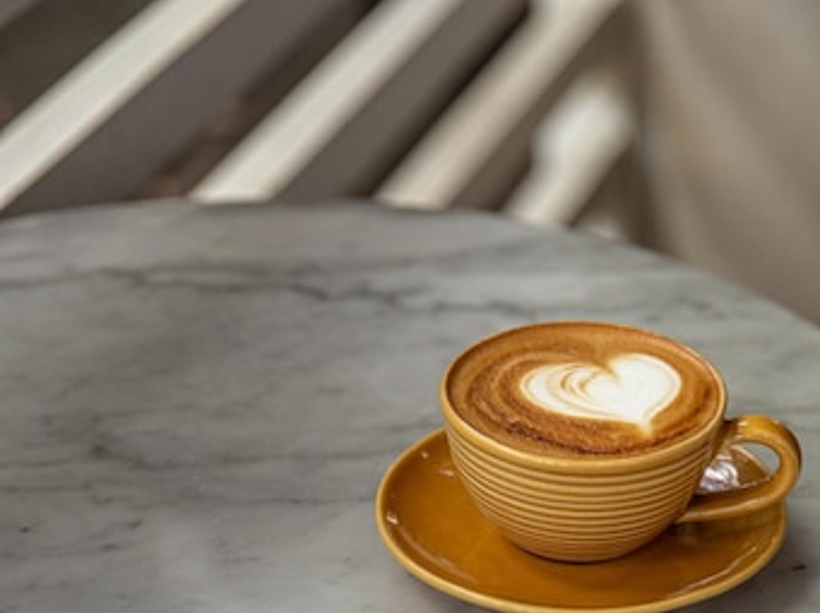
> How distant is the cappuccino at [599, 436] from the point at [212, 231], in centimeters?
37 cm
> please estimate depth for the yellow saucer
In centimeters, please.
98 cm
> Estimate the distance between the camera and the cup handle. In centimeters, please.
99 cm
